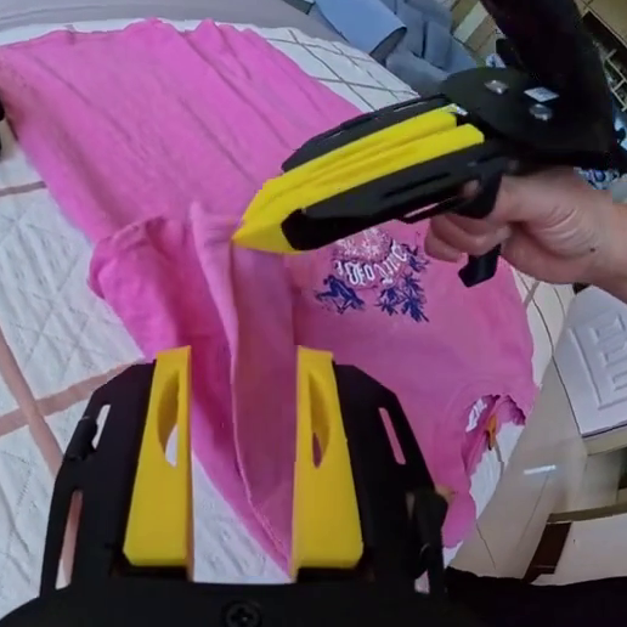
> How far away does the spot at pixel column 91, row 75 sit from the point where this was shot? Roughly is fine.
Maybe 34 cm.
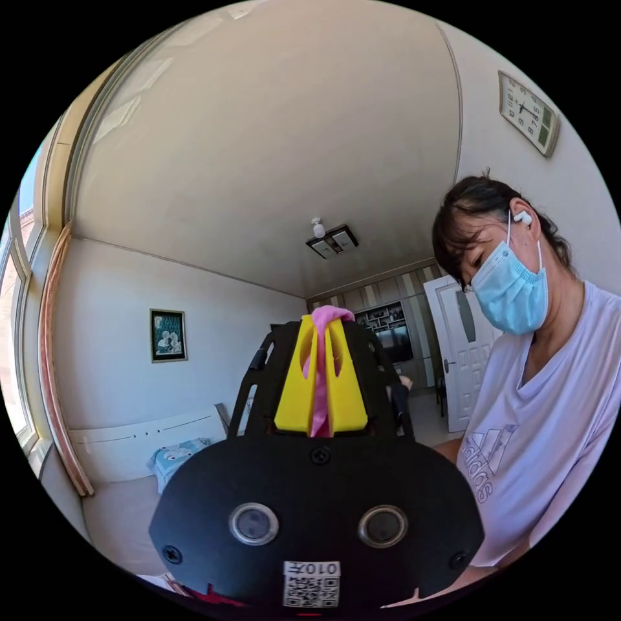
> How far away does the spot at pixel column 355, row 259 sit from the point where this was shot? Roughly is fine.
Maybe 351 cm.
